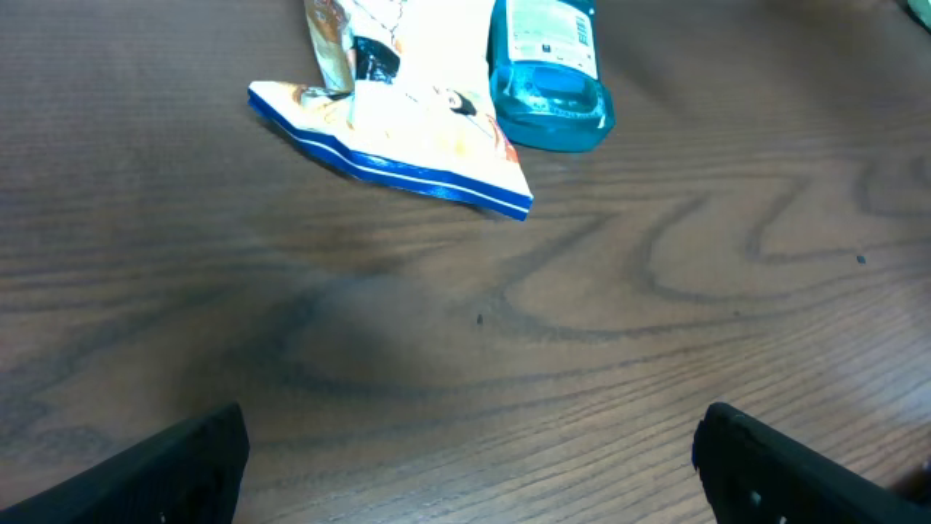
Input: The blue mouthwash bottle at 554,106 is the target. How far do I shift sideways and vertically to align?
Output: Right 4.8 centimetres and up 3.4 centimetres.
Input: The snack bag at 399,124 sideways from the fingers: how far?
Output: Left 3.2 centimetres.
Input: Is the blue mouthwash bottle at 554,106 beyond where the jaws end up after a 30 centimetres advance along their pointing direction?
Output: Nope.
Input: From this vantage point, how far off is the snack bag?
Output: 21.8 centimetres.
